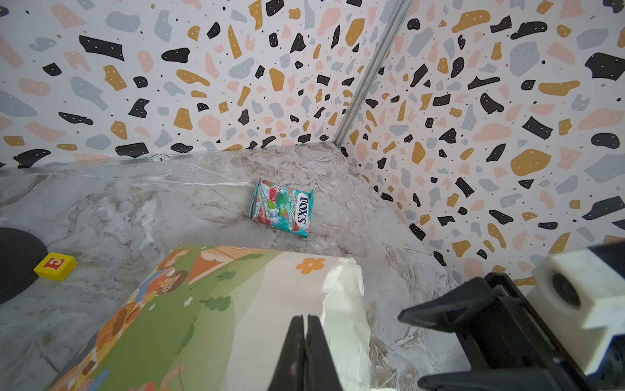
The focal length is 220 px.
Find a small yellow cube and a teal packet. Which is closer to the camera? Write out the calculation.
Small yellow cube: at (57, 265), depth ≈ 31.0 cm
Teal packet: at (281, 208), depth ≈ 50.5 cm
Compare the depths: 31.0 < 50.5
Closer to the camera: small yellow cube
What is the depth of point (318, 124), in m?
0.785
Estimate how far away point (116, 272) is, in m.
0.346
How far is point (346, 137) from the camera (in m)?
0.883
